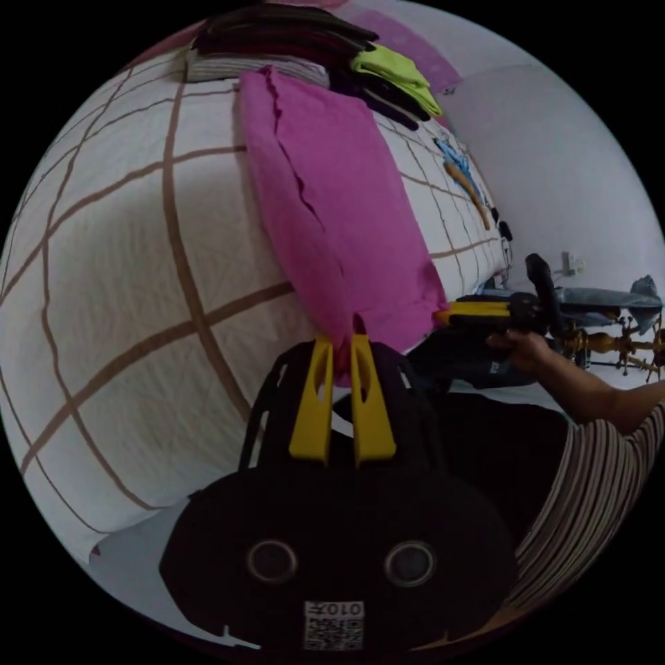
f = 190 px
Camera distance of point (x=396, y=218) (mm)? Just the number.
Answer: 290
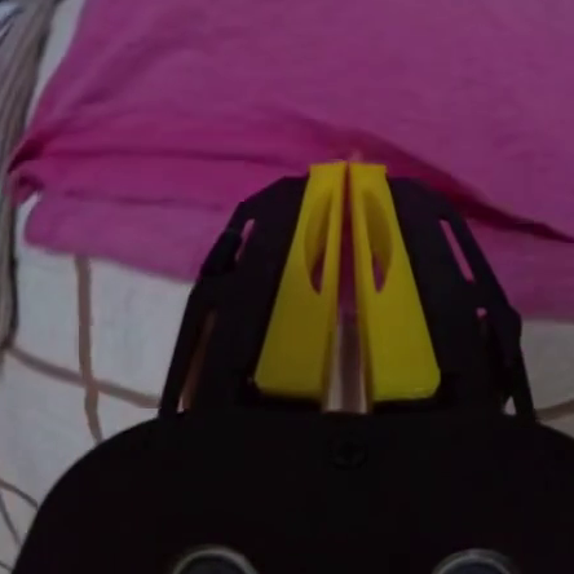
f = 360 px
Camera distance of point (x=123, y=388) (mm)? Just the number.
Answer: 285
